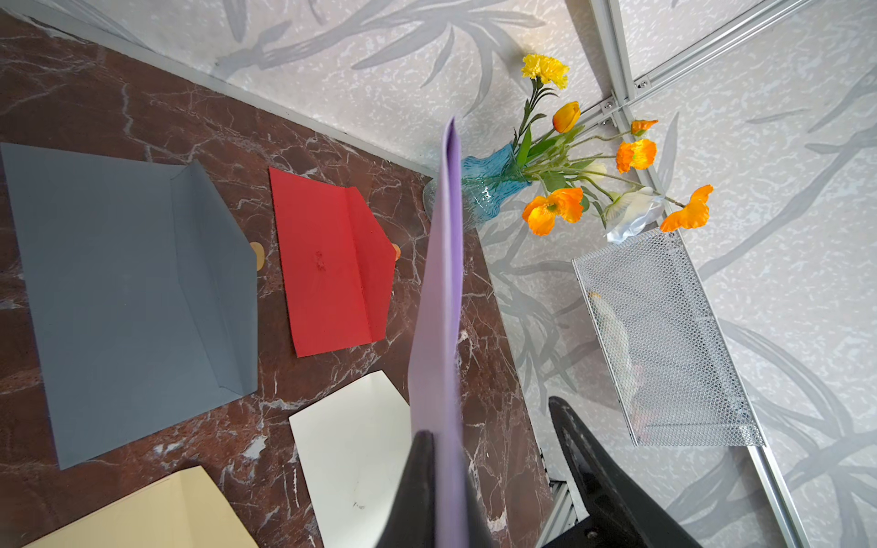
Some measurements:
In the real world, how wide is the red envelope at x=336, y=248? Answer: Approximately 5.9 inches
Which one is closer to the lens, the paper at x=351, y=432 or the red envelope at x=336, y=248, in this image? Answer: The paper
How far is the grey envelope at x=138, y=257 from where the picture was taken? Answer: Approximately 10.2 inches
Work out how long the red envelope at x=336, y=248 is. Answer: Approximately 8.6 inches
